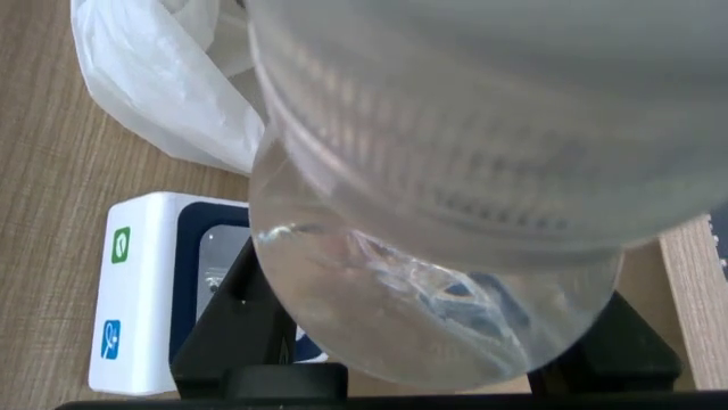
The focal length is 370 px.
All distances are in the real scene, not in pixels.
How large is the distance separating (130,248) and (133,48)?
0.095 metres

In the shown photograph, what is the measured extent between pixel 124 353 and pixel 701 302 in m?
0.323

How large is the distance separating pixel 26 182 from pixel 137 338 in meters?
0.101

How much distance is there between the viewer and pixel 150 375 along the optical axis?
16.0 centimetres

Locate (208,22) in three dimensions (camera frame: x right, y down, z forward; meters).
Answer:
(-0.117, -0.136, 0.275)

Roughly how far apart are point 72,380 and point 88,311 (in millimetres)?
33

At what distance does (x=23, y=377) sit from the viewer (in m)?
0.170

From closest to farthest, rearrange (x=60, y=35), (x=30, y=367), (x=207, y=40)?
(x=30, y=367)
(x=60, y=35)
(x=207, y=40)

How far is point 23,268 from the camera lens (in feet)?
0.581

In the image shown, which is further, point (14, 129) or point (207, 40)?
point (207, 40)

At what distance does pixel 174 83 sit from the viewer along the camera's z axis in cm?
17.2

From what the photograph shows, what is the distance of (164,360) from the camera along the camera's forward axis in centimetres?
16.3

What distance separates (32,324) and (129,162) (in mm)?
96

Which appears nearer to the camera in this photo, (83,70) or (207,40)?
(83,70)

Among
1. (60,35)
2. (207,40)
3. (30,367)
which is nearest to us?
(30,367)

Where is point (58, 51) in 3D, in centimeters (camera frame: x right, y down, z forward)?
(-17.3, -8.6, 20.6)

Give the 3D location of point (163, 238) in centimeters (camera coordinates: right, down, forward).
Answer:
(-9.7, 1.7, 17.6)

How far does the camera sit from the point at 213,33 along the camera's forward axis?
0.911ft

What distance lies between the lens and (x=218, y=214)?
0.196m

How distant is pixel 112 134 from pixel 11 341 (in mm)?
116

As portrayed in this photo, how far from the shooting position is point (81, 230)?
0.197m

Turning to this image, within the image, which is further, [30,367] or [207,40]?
[207,40]

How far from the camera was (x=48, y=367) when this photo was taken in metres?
0.177
